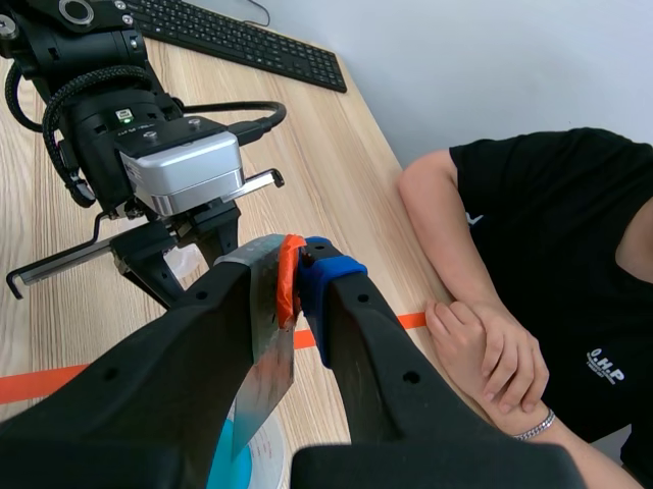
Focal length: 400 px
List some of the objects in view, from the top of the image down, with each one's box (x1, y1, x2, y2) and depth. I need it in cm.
black keyboard: [125, 0, 347, 93]; 64.9 cm
clear plastic object: [119, 217, 203, 279]; 41.4 cm
silver bracelet: [513, 409, 556, 441]; 46.3 cm

